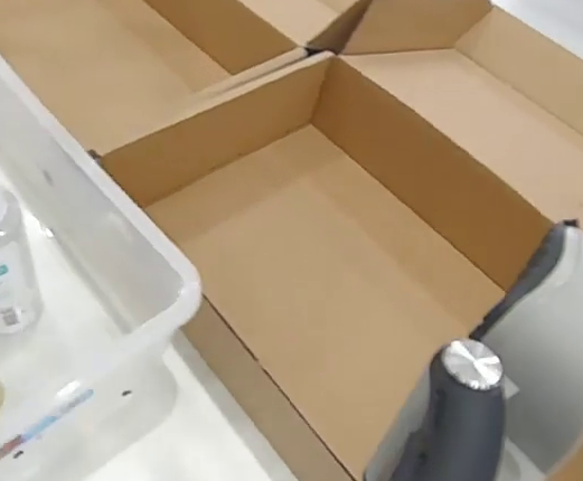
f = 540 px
Input: Could you estimate how far the point at (342, 382) is from the camera?
Output: About 331 mm
Input: Camera distance of the point at (345, 81)?
Output: About 415 mm
Input: How far off is the point at (299, 302) from whoever took this picture?
Output: About 355 mm
Input: Compute the depth of the point at (107, 432) in camera coordinates.
Output: About 282 mm
